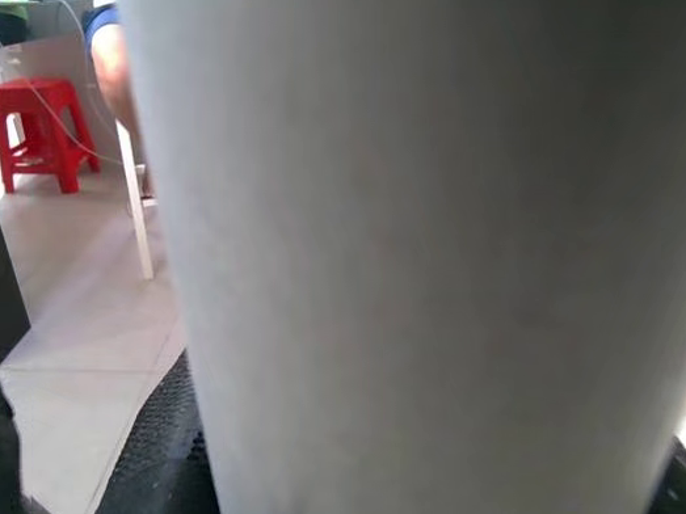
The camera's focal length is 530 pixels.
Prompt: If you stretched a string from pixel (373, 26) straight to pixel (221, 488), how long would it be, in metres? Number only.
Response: 0.055

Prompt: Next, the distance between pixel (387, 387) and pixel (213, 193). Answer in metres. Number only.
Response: 0.030

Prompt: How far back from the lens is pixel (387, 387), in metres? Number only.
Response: 0.061

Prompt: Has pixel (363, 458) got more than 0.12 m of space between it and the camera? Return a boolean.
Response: False

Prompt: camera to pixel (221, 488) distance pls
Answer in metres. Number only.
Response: 0.066

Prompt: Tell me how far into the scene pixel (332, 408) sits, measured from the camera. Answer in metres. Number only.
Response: 0.065

